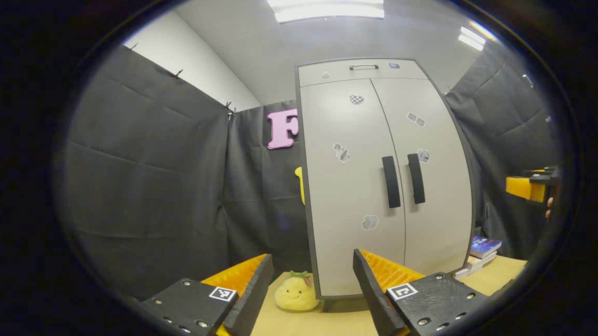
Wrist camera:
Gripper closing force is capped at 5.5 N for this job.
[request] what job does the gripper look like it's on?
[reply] Probably opening the cabinet doors
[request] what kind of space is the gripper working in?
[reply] It's an indoor area closed off with dark curtains, with ceiling lights overhead.
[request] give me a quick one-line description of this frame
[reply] A fisheye view of a gripper with black and orange fingers facing a light two-door cabinet with dark handles, with a yellow plush toy beside it and a pink letter F on the dark curtain behind.
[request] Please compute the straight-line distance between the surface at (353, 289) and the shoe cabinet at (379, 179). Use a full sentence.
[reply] distance from the surface at (353, 289) to the shoe cabinet at (379, 179) is roughly 0.396 m
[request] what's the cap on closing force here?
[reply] The closing force is capped at 5.5 N.
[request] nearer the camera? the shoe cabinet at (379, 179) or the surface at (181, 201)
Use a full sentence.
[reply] Of the shoe cabinet at (379, 179) and the surface at (181, 201), the shallower in depth is the shoe cabinet at (379, 179).
